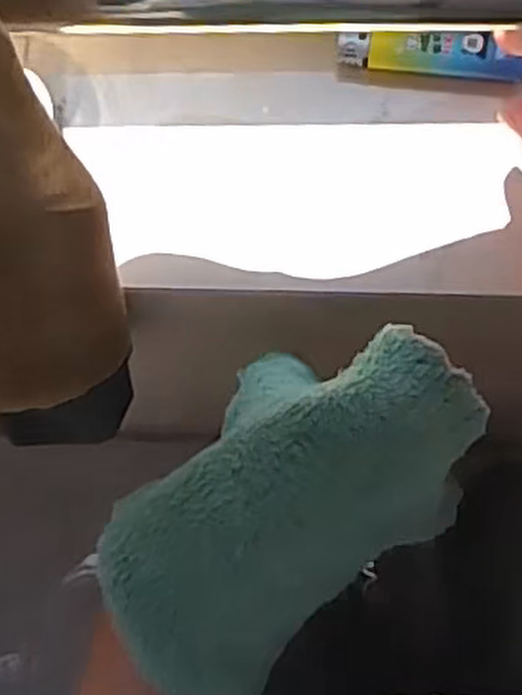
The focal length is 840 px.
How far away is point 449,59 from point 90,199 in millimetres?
167

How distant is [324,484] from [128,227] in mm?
154

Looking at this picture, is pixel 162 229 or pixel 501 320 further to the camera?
pixel 501 320

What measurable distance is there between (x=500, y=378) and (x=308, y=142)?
0.547 m

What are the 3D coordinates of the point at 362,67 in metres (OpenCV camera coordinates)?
(0.043, -0.119, 0.361)

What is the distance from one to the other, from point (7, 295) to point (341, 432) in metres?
0.131

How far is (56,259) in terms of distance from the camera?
0.304m

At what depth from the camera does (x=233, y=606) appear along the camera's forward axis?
27.4 cm

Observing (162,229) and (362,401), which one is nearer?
(362,401)

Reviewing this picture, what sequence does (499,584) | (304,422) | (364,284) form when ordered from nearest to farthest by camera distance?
(304,422) → (364,284) → (499,584)

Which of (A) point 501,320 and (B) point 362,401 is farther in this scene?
(A) point 501,320

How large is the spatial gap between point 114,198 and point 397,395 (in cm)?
16.7

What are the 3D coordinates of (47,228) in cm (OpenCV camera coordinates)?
(-7.3, -4.0, 29.1)

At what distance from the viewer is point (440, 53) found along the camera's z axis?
354mm

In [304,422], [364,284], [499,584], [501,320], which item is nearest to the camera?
[304,422]

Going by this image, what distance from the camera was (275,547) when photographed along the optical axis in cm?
27.8

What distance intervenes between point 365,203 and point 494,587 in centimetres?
46.6

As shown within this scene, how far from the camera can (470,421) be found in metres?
0.288

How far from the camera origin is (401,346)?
0.291 meters

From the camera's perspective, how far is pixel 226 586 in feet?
0.884

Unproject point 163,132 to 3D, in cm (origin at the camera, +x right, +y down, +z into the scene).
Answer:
(-4.4, -9.7, 38.7)

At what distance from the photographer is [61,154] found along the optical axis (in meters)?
0.260

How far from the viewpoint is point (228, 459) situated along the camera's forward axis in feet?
0.918
